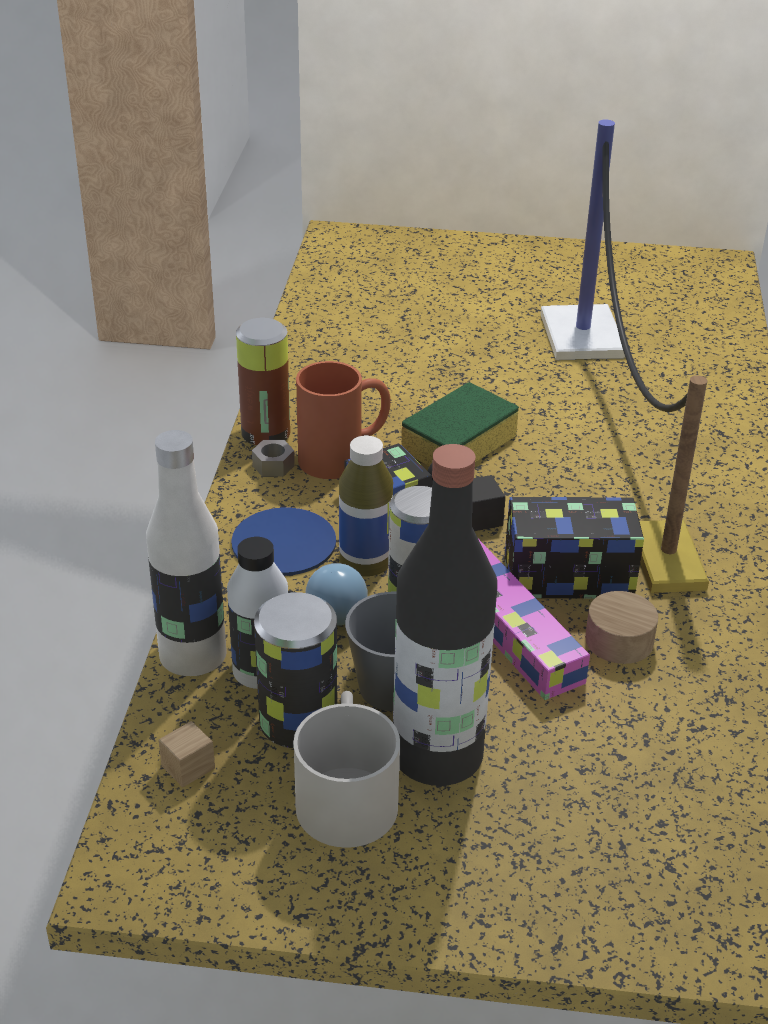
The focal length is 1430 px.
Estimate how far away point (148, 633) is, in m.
2.48
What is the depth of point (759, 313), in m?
1.78
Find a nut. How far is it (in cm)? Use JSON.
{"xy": [273, 458], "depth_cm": 148.4}
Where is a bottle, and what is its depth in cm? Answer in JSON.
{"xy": [444, 633], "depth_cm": 105.8}
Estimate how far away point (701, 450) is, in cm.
154.3
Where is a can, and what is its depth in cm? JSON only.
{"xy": [263, 380], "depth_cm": 147.8}
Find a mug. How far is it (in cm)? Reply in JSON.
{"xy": [346, 755], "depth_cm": 115.9}
